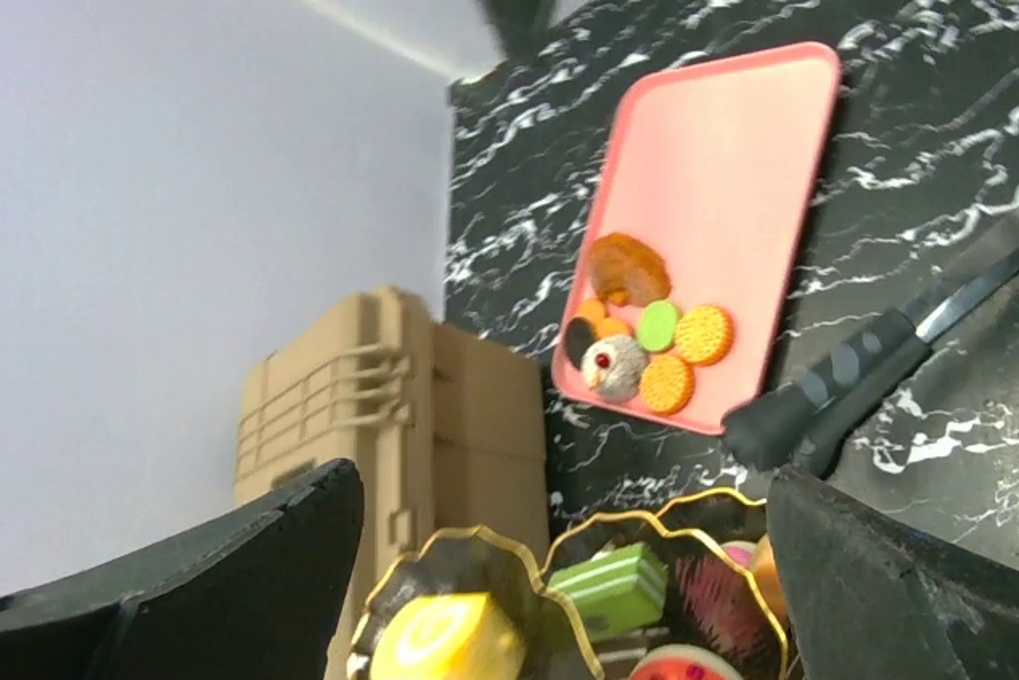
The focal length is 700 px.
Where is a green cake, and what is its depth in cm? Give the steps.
Position in the image: (613, 585)
Edges: (600, 557), (627, 632)
Span in the image = √((627 − 600)² + (632 − 557)²) = 80 px
Physical span ≈ 4.2 cm
Distance = focal length × physical span ÷ span in the image = 700 × 4.2 ÷ 80 = 36.8 cm
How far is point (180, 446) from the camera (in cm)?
64.4
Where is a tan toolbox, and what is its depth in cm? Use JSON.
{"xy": [394, 394], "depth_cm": 51.1}
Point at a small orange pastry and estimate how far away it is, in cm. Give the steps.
Position in the image: (703, 344)
Edges: (695, 363), (714, 305)
Span in the image = √((714 − 695)² + (363 − 305)²) = 61 px
Physical span ≈ 4.7 cm
Distance = focal length × physical span ÷ span in the image = 700 × 4.7 ÷ 61 = 53.9 cm
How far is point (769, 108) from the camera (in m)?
0.548
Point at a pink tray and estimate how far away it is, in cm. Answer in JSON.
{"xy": [720, 121], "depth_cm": 58.2}
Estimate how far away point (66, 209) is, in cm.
60.9
